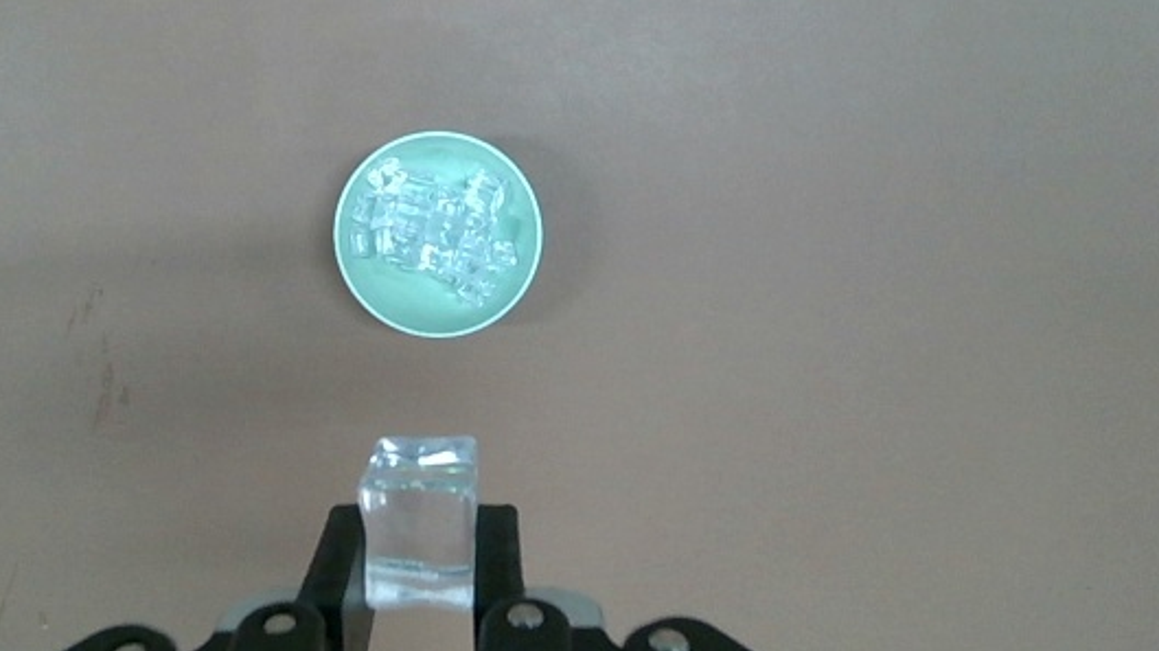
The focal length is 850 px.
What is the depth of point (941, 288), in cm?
60.5
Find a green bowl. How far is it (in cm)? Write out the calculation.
Location: (412, 303)
Endpoints: (334, 234), (542, 234)
Apparent size = 542 - 334 = 208 px
Physical size ≈ 13.6 cm
Depth = focal length × physical size / apparent size = 850 × 13.6 / 208 = 55.6 cm
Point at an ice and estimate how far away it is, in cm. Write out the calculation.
Location: (417, 489)
Endpoints: (364, 522), (474, 522)
Apparent size = 474 - 364 = 110 px
Physical size ≈ 2.0 cm
Depth = focal length × physical size / apparent size = 850 × 2.0 / 110 = 15.5 cm
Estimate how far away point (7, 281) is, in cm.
60.3
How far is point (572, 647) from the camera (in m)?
0.115
